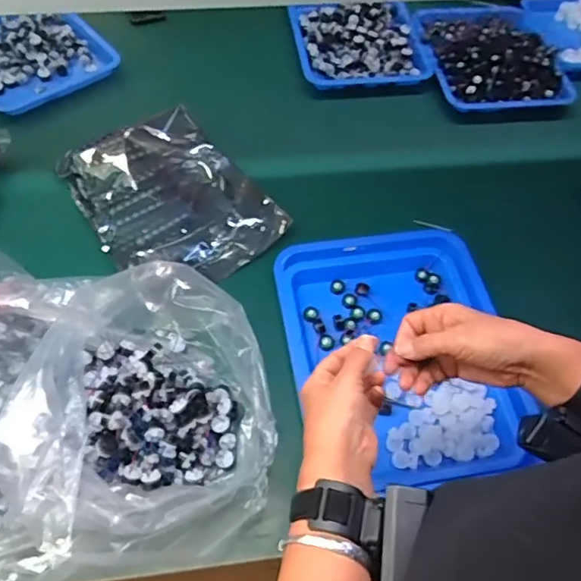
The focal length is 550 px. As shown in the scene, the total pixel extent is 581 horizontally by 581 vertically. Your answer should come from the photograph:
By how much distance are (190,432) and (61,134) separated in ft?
2.314

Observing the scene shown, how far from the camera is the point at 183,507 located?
59.8cm

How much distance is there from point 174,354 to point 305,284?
0.215 meters

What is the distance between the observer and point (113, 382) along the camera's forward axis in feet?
2.164

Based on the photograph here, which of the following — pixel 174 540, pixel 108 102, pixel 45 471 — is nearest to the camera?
pixel 45 471

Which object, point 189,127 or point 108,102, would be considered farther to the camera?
point 108,102

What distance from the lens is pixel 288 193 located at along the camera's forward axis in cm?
98.2

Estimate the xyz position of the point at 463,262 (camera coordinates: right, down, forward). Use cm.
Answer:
(25.8, -4.1, 81.7)

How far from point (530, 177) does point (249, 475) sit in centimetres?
75.1

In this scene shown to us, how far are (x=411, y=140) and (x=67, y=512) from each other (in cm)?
80.6

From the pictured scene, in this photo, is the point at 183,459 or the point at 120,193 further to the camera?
the point at 120,193

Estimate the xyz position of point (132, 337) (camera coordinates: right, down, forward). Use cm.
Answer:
(-20.8, 6.1, 72.1)

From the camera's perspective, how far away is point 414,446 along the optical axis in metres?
0.701

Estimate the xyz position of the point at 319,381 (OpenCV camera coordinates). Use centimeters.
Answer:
(2.6, 8.0, 49.0)

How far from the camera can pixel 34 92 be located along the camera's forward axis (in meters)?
0.991

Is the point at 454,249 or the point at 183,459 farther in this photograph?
the point at 454,249

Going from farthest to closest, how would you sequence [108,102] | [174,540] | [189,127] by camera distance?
[108,102] → [189,127] → [174,540]

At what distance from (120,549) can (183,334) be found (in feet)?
0.925

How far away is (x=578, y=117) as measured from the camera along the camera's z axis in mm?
1051

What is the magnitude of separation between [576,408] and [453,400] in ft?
0.870

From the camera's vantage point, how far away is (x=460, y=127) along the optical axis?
3.348 feet

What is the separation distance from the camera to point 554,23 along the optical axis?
1110mm

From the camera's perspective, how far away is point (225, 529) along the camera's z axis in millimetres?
613
